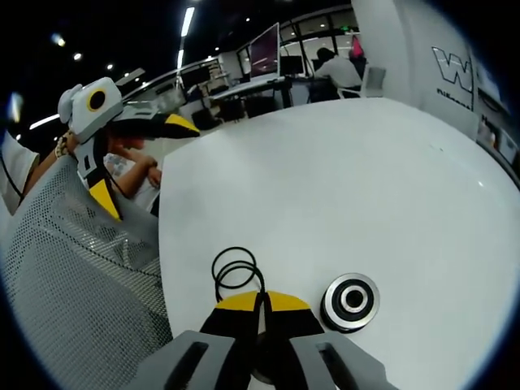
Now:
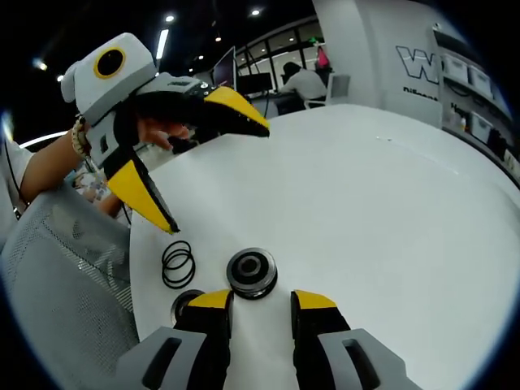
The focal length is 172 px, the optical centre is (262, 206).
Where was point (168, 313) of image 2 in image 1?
hidden
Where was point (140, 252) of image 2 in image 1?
[176, 257]
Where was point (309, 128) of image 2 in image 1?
[361, 120]
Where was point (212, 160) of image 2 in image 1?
[259, 142]
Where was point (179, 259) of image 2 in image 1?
[239, 276]
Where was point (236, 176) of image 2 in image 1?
[298, 166]
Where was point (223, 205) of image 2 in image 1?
[290, 203]
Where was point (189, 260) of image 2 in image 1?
[256, 279]
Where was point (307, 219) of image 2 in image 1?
[392, 235]
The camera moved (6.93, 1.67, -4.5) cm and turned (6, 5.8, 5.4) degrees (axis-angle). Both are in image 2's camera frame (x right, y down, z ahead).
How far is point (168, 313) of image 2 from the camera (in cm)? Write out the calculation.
Match in image 1: hidden, so can't triangulate
Depth ≈ 12.6 cm
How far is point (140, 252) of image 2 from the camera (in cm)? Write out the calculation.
Match in image 1: (176, 257)
Lens distortion: too large to triangulate
Depth ≈ 19.7 cm
